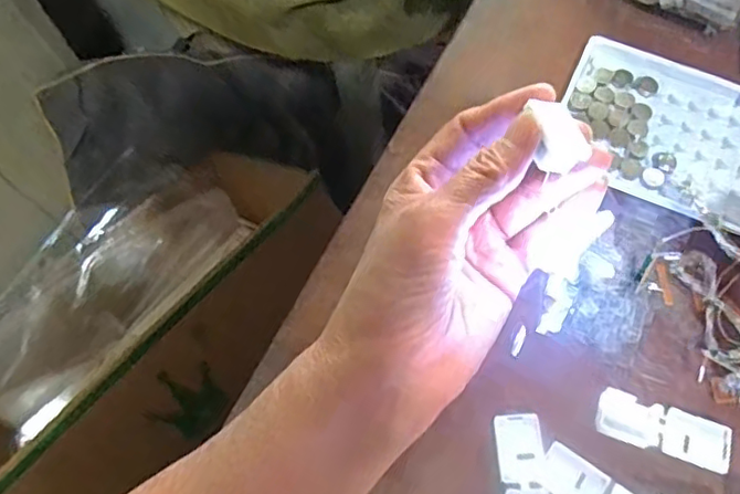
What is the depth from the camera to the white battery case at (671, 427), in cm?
28.7
